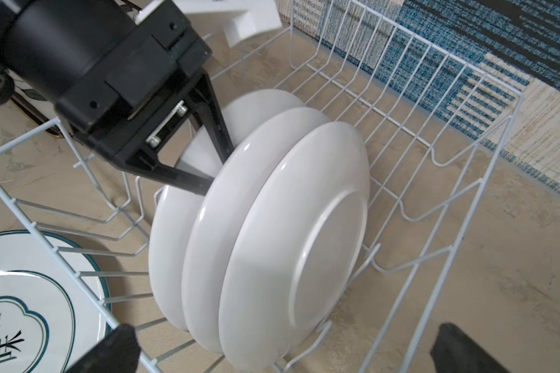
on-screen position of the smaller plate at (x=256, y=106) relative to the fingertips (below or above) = above
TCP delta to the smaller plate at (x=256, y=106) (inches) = left by 0.7, then up by 1.2, then forward by 5.9
